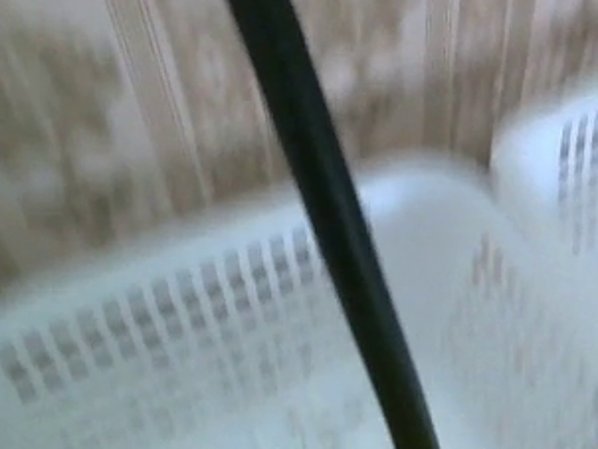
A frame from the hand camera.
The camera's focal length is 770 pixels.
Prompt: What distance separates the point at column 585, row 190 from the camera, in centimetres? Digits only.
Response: 40.2

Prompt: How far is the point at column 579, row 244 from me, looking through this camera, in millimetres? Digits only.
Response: 418

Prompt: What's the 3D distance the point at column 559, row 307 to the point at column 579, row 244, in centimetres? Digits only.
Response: 13.4

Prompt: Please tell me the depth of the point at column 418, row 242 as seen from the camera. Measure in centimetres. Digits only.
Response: 35.7

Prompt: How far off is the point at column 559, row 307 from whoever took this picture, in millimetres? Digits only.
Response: 297

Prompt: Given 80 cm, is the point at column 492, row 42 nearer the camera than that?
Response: Yes

